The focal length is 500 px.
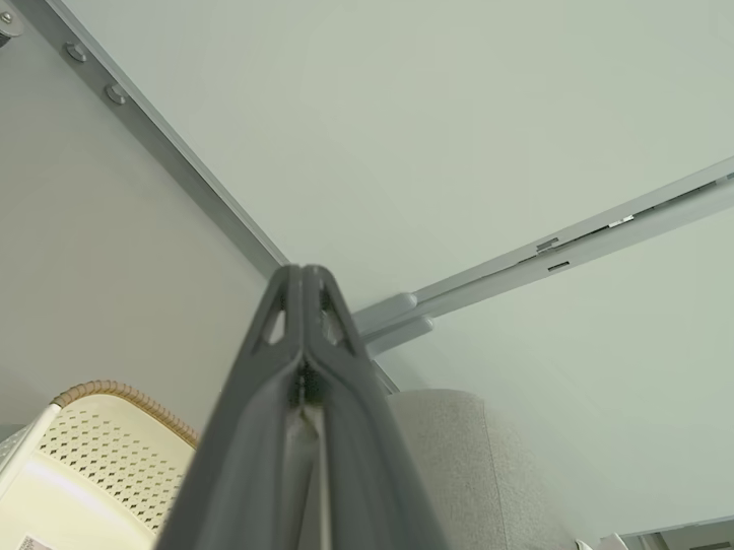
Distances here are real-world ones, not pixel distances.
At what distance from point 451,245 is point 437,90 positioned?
27.2 cm

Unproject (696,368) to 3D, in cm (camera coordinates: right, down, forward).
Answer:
(62.5, 17.8, 104.5)

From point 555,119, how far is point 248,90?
44.2 centimetres

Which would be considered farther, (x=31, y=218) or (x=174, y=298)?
(x=174, y=298)

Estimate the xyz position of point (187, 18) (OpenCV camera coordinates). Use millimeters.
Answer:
(-246, -358, 644)

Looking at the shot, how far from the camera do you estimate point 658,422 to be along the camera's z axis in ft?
3.793

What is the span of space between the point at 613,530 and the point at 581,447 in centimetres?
40.3

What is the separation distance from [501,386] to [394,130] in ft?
2.032

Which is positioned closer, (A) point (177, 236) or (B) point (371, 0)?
(B) point (371, 0)

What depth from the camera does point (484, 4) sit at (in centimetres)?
64.0

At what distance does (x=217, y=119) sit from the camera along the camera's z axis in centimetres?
74.1

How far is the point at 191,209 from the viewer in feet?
2.762

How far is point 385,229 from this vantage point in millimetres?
865

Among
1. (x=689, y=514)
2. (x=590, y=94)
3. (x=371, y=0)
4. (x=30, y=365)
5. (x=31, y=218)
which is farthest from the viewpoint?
(x=689, y=514)

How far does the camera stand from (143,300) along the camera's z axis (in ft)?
2.186

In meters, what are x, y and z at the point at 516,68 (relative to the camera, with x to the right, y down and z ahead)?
(0.200, -0.279, 0.692)

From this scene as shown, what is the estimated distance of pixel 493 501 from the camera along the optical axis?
62.5 centimetres

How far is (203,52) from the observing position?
676 millimetres

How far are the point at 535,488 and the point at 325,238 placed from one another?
0.485m

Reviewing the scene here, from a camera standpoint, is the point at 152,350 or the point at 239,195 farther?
the point at 239,195

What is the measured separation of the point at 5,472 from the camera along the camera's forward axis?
0.293 metres

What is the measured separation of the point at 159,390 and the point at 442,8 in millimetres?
622

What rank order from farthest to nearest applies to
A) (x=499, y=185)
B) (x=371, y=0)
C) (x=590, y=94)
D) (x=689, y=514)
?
(x=689, y=514), (x=499, y=185), (x=590, y=94), (x=371, y=0)
